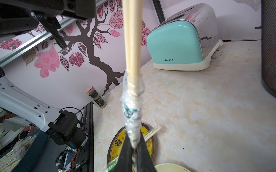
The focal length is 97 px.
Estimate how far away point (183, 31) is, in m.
0.326
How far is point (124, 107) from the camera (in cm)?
6.2
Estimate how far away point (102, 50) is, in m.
0.634
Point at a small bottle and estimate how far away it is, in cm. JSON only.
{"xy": [97, 98], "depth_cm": 51.6}
